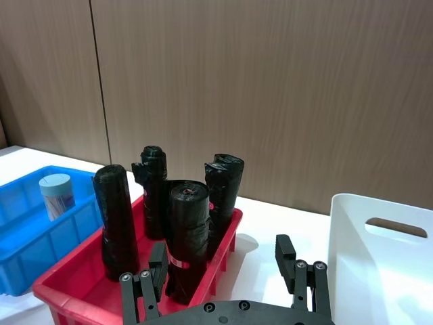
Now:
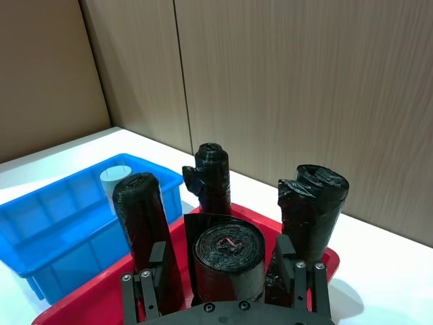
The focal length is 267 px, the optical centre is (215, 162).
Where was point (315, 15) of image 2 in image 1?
[212, 61]
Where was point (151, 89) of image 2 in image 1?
[65, 107]
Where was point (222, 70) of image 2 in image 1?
[141, 93]
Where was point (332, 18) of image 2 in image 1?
[223, 64]
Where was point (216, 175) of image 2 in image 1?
[158, 167]
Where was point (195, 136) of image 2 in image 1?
[115, 149]
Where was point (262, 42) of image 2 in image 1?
[175, 74]
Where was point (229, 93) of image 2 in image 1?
[147, 112]
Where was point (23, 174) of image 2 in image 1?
out of view
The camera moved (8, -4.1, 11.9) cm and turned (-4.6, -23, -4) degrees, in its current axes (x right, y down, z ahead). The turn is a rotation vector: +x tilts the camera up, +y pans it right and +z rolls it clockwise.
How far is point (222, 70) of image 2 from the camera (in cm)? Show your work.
Match in image 1: (141, 93)
Lens distortion: small
With the camera's turn undone = (141, 93) rotated by (4.6, 23, 4) degrees = (255, 70)
Disparity in x = 255 - 222 = 33 px
Pixels from centre = 255 - 215 = 40 px
Depth = (focal length × move right - pixels from centre × move ahead) / disparity = (267 × 8 - 40 × 11.9) / 33 = (2136 - 476) / 33 = 1660 / 33 = 50.3 cm
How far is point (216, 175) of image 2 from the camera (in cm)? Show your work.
Match in image 1: (158, 167)
Lens distortion: small
With the camera's turn undone = (158, 167) rotated by (4.6, 23, 4) degrees = (267, 145)
Disparity in x = 267 - 216 = 51 px
Pixels from centre = 267 - 215 = 52 px
Depth = (focal length × move right - pixels from centre × move ahead) / disparity = (267 × 8 - 52 × 11.9) / 51 = (2136 - 618.8) / 51 = 1517.2 / 51 = 29.7 cm
